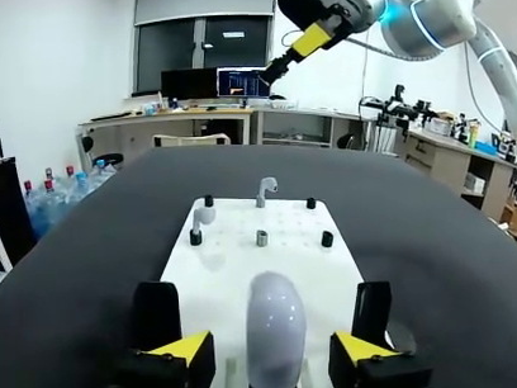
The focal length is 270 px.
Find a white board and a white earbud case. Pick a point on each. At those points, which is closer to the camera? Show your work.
White board: at (233, 273), depth ~ 20.6 cm
White earbud case: at (276, 321), depth ~ 9.5 cm
Comparison: 9.5 < 20.6
Closer: white earbud case
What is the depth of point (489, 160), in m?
1.521
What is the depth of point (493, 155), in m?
1.521
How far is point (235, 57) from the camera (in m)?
2.389
